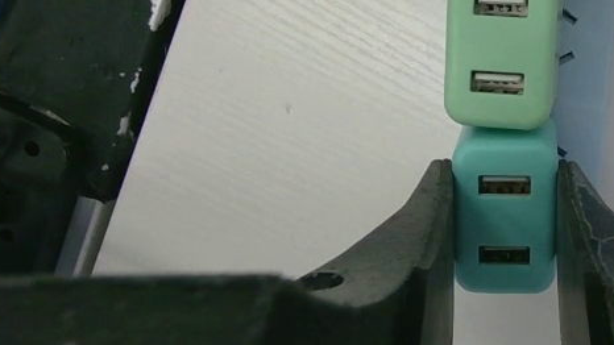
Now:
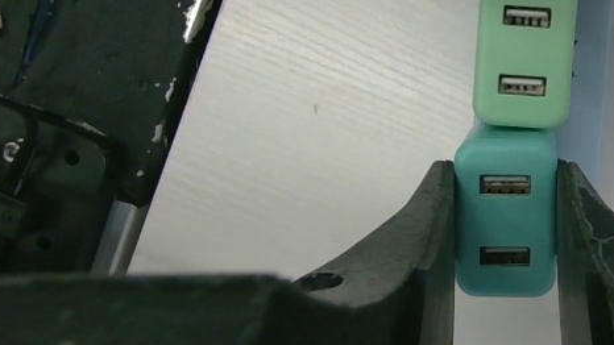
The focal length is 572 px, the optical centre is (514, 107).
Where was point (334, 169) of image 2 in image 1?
[307, 175]
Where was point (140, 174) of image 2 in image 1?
[105, 168]
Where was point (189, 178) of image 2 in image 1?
[156, 175]
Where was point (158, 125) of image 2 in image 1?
[124, 118]
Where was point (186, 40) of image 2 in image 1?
[151, 27]
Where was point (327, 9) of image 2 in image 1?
[302, 1]
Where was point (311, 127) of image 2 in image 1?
[284, 128]
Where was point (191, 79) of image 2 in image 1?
[158, 70]
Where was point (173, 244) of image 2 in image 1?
[143, 240]
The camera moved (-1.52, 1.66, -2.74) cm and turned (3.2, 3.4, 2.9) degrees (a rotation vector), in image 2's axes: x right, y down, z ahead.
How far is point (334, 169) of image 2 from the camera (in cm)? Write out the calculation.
In image 1: (307, 175)
Lens distortion: small
Corrected for the turn = (307, 175) rotated by (-3.2, -3.4, -2.9) degrees = (270, 221)
Disparity in x = 270 - 334 = -64 px
Pixels from centre = 270 - 514 = -244 px
Depth = (focal length · move right - pixels from centre · move ahead) / disparity = (572 · (-1.52) - (-244) · (-2.74)) / (-64) = (-869.44 - 668.56) / (-64) = -1538 / (-64) = 24.0 cm
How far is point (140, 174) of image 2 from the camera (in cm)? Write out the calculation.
In image 1: (105, 168)
Lens distortion: small
Corrected for the turn = (105, 168) rotated by (-3.2, -3.4, -2.9) degrees = (52, 227)
Disparity in x = 52 - 140 = -88 px
Pixels from centre = 52 - 514 = -462 px
Depth = (focal length · move right - pixels from centre · move ahead) / disparity = (572 · (-1.52) - (-462) · (-2.74)) / (-88) = (-869.44 - 1265.88) / (-88) = -2135.32 / (-88) = 24.3 cm
